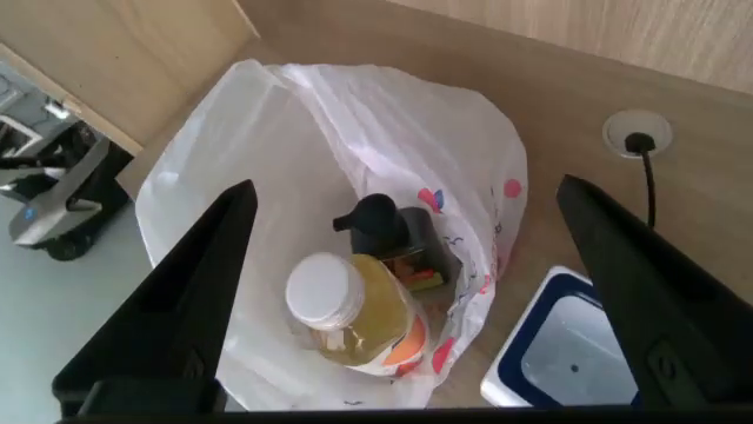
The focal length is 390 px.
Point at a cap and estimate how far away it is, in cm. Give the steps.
Pixel: (325, 289)
Endpoints: (290, 274), (359, 309)
Size in pixels = √((359 − 290)² + (309 − 274)²) = 77 px
Physical size ≈ 4.2 cm
Distance from the camera = focal length × physical size / size in pixels = 390 × 4.2 / 77 = 21.3 cm
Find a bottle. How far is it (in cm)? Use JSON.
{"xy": [346, 298], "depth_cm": 19.5}
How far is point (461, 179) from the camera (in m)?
0.265
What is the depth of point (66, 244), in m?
1.527
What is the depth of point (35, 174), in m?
1.554
